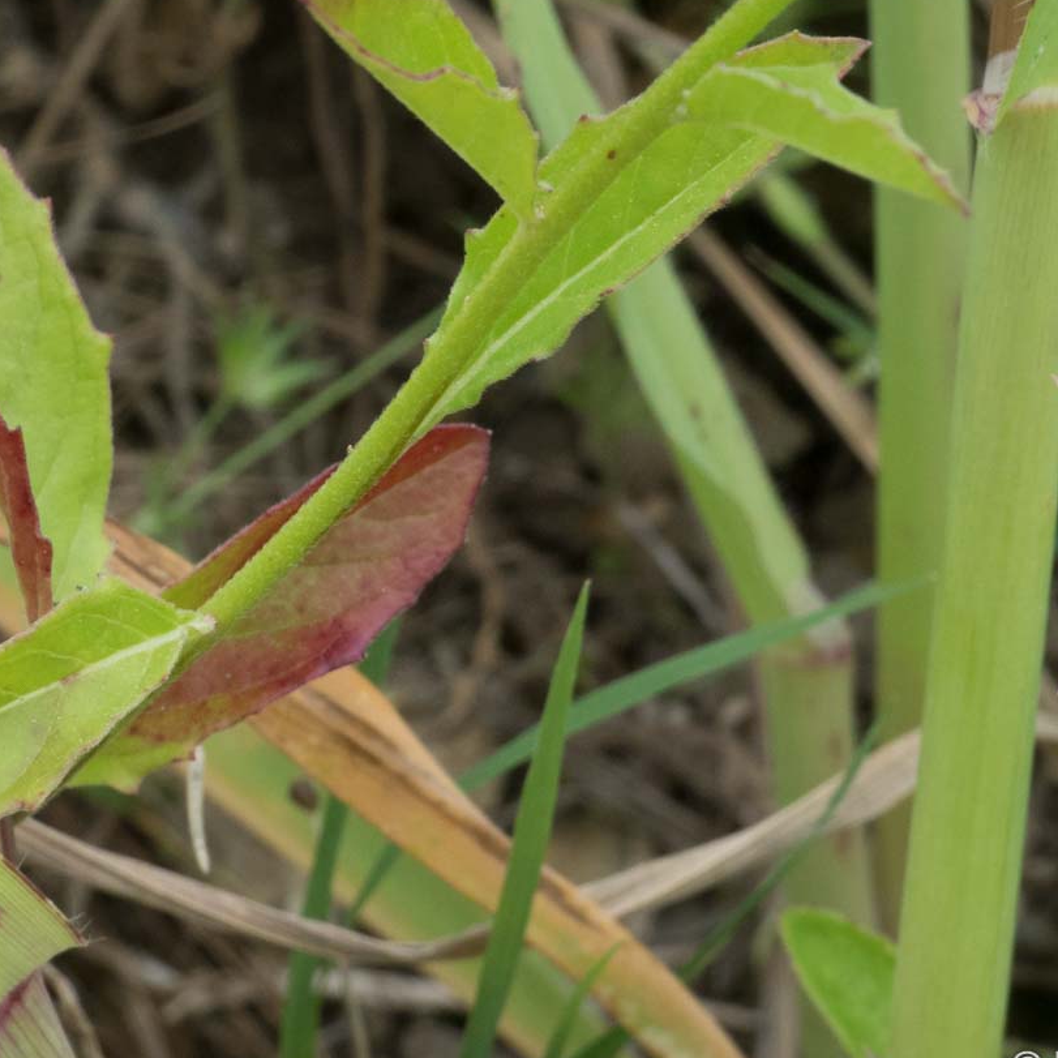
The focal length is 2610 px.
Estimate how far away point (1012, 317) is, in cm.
13.6
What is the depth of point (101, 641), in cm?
12.6
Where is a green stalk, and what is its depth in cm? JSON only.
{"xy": [1009, 401], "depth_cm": 13.8}
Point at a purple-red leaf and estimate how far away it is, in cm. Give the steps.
Location: (308, 602)
Opposite edges: (77, 783), (487, 445)
Span in pixels = sqrt((487 - 77)**2 + (783 - 445)**2) = 531 px
True span ~ 2.9 cm
Depth = focal length * true span / span in pixels = 2610 * 2.9 / 531 = 14.3 cm
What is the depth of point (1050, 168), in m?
0.14
